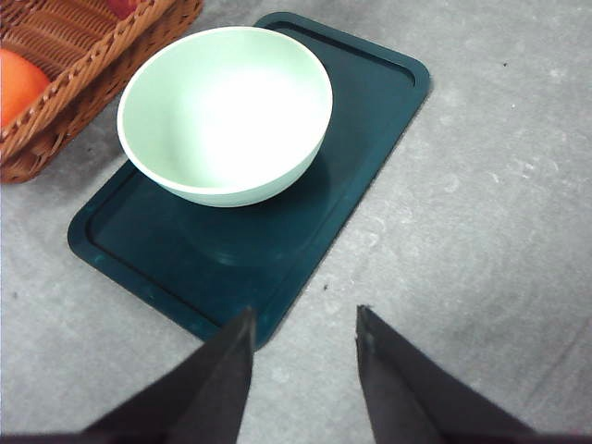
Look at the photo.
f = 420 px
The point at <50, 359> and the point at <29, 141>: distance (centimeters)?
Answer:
about 14.7 cm
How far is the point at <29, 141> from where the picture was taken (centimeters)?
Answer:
about 28.8 cm
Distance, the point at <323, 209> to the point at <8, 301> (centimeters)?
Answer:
about 21.9 cm
